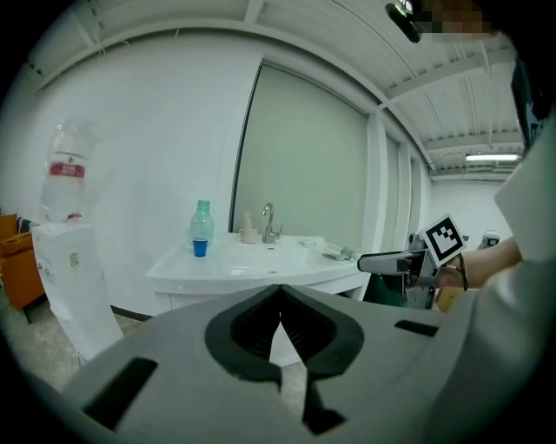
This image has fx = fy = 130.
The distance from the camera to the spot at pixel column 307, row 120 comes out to 108.9 centimetres.
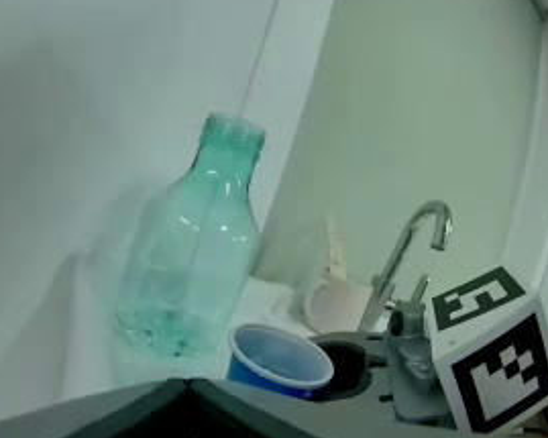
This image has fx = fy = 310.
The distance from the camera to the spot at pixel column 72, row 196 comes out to 32.8 centimetres.
